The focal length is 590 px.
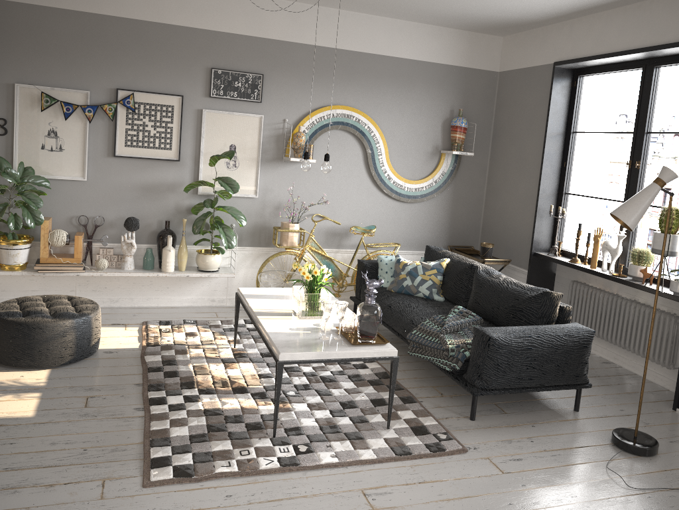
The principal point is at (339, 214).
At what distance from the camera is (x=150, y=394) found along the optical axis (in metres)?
3.67

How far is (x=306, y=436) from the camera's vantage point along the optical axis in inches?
130

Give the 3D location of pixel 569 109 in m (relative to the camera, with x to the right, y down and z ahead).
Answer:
(2.23, -1.02, 5.67)

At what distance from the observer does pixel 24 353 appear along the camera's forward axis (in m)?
3.87

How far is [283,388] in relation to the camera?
3.92 meters

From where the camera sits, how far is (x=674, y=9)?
172 inches

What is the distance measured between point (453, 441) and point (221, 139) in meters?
3.47

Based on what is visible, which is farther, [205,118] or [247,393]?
[205,118]

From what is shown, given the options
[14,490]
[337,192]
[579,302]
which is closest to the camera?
[14,490]

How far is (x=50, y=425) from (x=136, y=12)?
3.57 metres

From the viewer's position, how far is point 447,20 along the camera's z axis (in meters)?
5.90

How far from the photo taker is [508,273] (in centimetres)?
615

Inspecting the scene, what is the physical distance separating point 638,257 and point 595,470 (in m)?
2.01

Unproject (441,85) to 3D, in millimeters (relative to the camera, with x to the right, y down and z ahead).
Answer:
(1088, -1383, 6274)

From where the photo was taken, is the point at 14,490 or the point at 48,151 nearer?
the point at 14,490

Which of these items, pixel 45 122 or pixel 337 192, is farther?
pixel 337 192

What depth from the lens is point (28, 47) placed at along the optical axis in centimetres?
498

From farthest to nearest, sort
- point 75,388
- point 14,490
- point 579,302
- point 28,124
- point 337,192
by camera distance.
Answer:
point 337,192, point 579,302, point 28,124, point 75,388, point 14,490

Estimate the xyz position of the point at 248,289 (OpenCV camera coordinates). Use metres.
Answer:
(-0.70, 0.57, 4.52)

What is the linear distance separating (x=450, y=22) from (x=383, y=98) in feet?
3.32

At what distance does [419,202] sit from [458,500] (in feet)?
12.6

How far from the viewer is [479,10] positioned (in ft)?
17.6

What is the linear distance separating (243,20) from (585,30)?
313 cm
